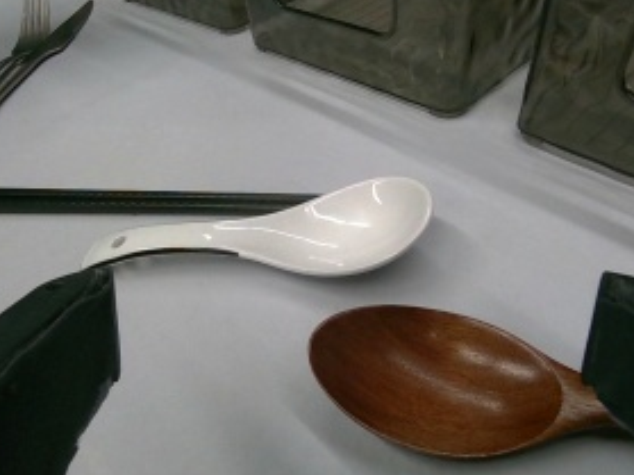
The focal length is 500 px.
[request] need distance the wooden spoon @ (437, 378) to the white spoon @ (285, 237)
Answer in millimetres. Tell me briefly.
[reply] Just about 72mm.
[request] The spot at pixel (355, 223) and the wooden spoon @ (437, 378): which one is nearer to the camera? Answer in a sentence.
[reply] I'd say the wooden spoon @ (437, 378).
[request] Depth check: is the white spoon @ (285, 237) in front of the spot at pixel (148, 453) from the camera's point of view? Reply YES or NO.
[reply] NO
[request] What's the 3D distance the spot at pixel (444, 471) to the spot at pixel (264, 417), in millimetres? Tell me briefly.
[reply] Around 50mm.
